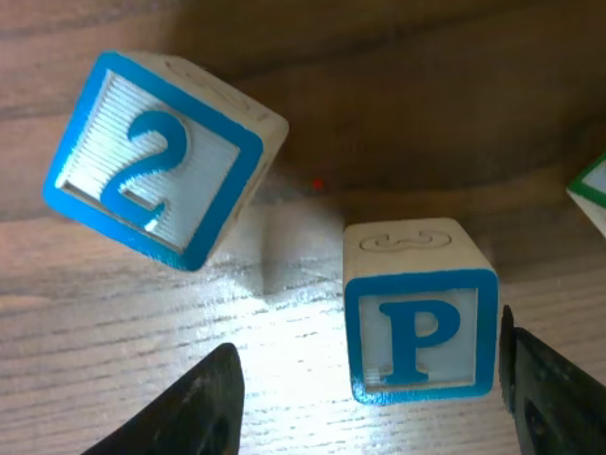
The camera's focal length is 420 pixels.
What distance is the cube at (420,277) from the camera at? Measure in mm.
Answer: 79 millimeters.
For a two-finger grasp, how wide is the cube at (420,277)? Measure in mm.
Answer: 29 millimeters.
